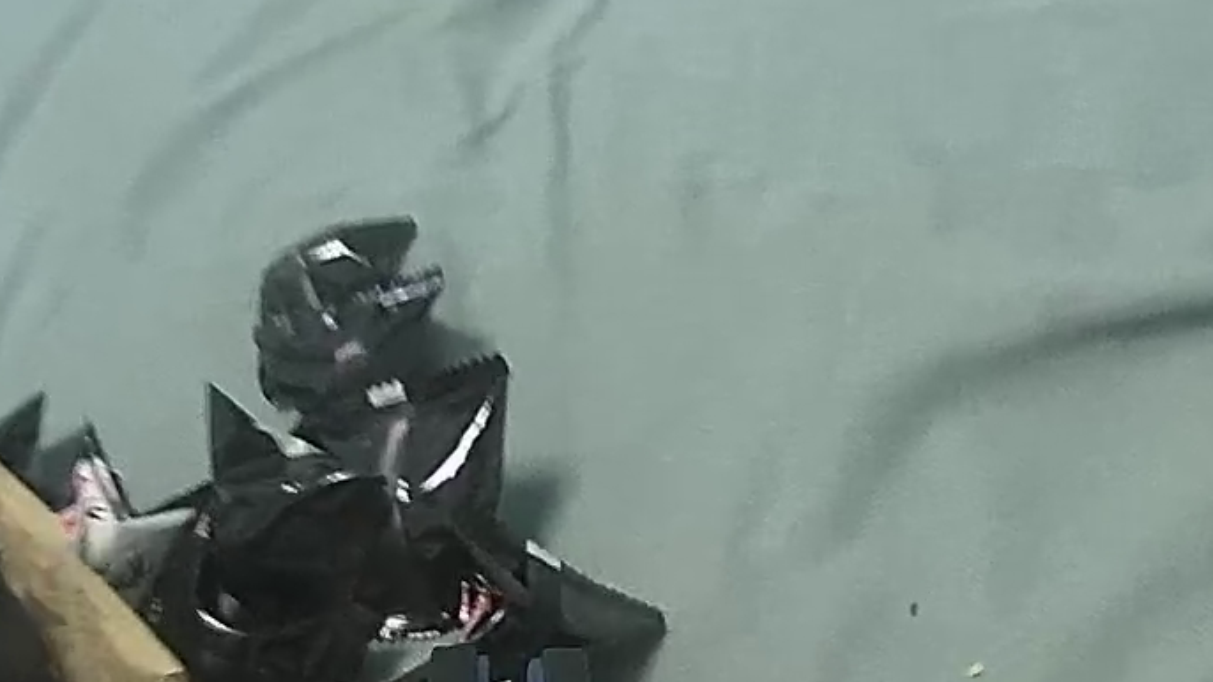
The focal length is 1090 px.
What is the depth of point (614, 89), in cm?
38.7
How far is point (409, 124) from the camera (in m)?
0.396
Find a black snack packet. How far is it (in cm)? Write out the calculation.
Pixel: (342, 297)
Opposite edges: (258, 353), (411, 272)
Size in the image = sqrt((411 - 258)^2 + (353 - 272)^2) = 173 px
Physical size ≈ 5.1 cm
Distance from the camera = focal length * physical size / size in the image = 1090 * 5.1 / 173 = 32.1 cm
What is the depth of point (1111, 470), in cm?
26.0
